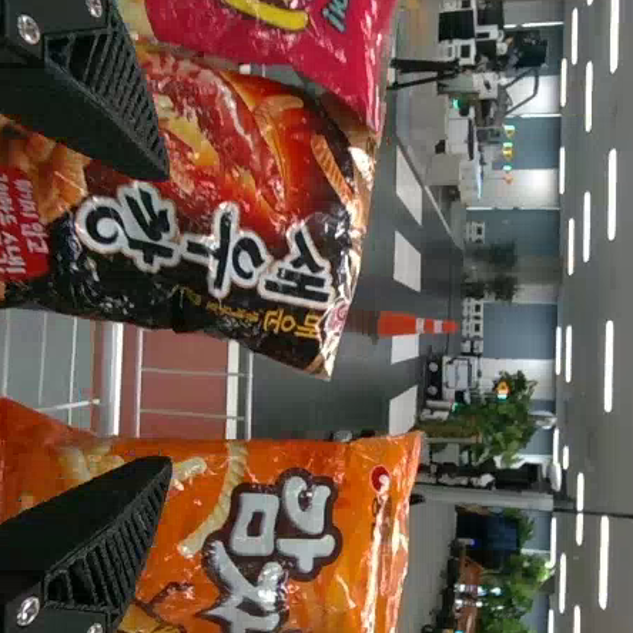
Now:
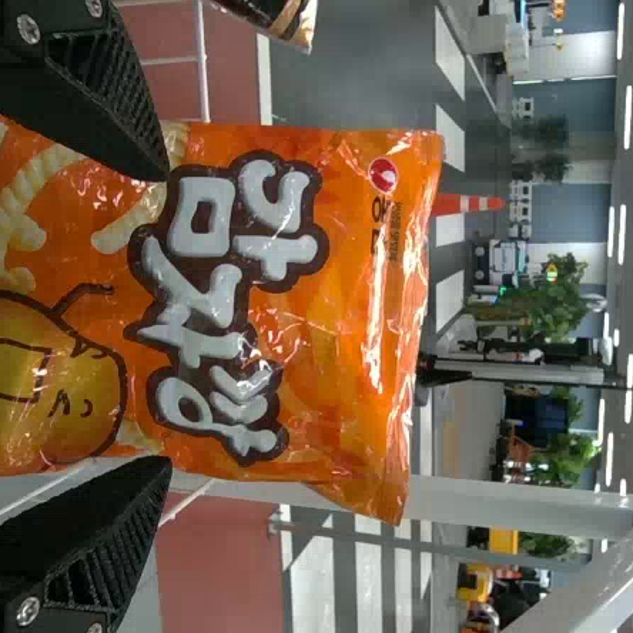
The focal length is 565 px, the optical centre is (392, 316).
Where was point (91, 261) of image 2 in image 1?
[178, 562]
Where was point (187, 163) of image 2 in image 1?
[245, 481]
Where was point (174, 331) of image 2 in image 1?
[229, 611]
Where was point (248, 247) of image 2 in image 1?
[287, 548]
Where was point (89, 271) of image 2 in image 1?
[173, 571]
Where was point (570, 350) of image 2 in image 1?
[521, 475]
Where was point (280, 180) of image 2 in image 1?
[310, 493]
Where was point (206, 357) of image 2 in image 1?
[250, 629]
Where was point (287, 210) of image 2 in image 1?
[314, 516]
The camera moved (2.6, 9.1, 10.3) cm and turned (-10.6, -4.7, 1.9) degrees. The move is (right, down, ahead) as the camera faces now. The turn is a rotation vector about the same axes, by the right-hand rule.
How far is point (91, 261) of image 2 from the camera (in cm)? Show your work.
Match in image 1: (178, 562)
Lens distortion: small
Without the rotation = (178, 562) rotated by (10.6, 4.7, -1.9) degrees = (246, 447)
Disparity in y = 447 − 261 = 186 px
Pixels from centre = 447 − 316 = 131 px
Depth = (focal length × move down − pixels from centre × move ahead) / disparity = (565 × 9.1 − 131 × 10.3) / 186 = (5141.5 − 1349.3) / 186 = 3792.2 / 186 = 20.4 cm
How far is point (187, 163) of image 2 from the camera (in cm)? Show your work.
Match in image 1: (245, 481)
Lens distortion: small
Without the rotation = (245, 481) rotated by (10.6, 4.7, -1.9) degrees = (302, 374)
Disparity in y = 374 − 163 = 211 px
Pixels from centre = 374 − 316 = 58 px
Depth = (focal length × move down − pixels from centre × move ahead) / disparity = (565 × 9.1 − 58 × 10.3) / 211 = (5141.5 − 597.4) / 211 = 4544.1 / 211 = 21.5 cm
